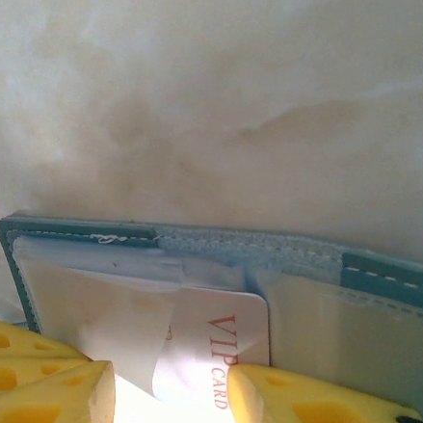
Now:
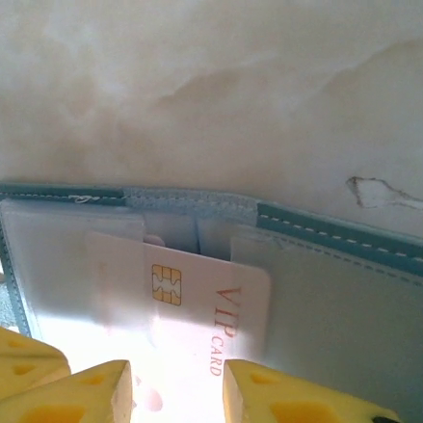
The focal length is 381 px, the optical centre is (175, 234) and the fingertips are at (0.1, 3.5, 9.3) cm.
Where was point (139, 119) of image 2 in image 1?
[206, 154]
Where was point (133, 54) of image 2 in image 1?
[204, 70]
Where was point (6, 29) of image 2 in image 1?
[33, 28]
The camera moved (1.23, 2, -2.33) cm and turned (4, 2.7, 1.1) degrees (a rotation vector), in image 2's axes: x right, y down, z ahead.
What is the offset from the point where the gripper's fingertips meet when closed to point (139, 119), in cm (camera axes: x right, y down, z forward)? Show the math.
In image 1: (206, 154)
Lens distortion: small
With the camera's turn undone = (206, 154) rotated by (-4, -2.7, -1.1) degrees = (186, 181)
Disparity in y = 181 − 119 = 62 px
Pixels from centre = 181 − 234 = -53 px
Depth = (focal length × move down − pixels from centre × move ahead) / disparity = (381 × 2 − (-53) × (-2.33)) / 62 = (762 − 123.49) / 62 = 638.51 / 62 = 10.3 cm
Right of the camera = (x − centre x) × depth / focal length = (139 − 175) × 10.3 / 381 = -1.0 cm
Down from the camera = (y − centre y) × depth / focal length = (119 − 234) × 10.3 / 381 = -3.1 cm
From the fingertips = (right, down, depth) − fingertips = (-1.0, -3.1, 10.3) − (0.1, 3.5, 9.3) = (-1.1, -6.6, 1.0) cm
Between the fingers? no
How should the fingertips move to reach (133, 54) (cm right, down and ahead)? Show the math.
In image 1: (204, 70)
Lens distortion: small
With the camera's turn undone = (204, 70) rotated by (-4, -2.7, -1.1) degrees = (183, 101)
Disparity in x = 183 − 133 = 50 px
Pixels from centre = 183 − 175 = 8 px
Depth = (focal length × move right − pixels from centre × move ahead) / disparity = (381 × 1.23 − 8 × (-2.33)) / 50 = (468.63 − (-18.64)) / 50 = 487.27 / 50 = 9.7 cm
Right of the camera = (x − centre x) × depth / focal length = (133 − 175) × 9.7 / 381 = -1.1 cm
Down from the camera = (y − centre y) × depth / focal length = (54 − 234) × 9.7 / 381 = -4.6 cm
From the fingertips = (right, down, depth) − fingertips = (-1.1, -4.6, 9.7) − (0.1, 3.5, 9.3) = (-1.2, -8.1, 0.4) cm
Between the fingers? no
